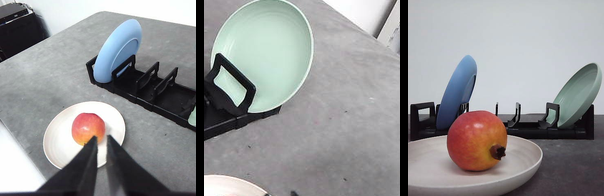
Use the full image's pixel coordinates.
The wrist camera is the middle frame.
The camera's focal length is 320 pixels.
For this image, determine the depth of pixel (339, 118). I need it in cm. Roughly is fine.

roughly 67 cm

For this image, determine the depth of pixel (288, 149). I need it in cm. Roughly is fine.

roughly 55 cm

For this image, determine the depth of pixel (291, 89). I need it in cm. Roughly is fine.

roughly 54 cm

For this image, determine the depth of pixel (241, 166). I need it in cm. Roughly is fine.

roughly 49 cm

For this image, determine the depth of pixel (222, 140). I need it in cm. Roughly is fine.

roughly 52 cm

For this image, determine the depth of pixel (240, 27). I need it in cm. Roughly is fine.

roughly 61 cm

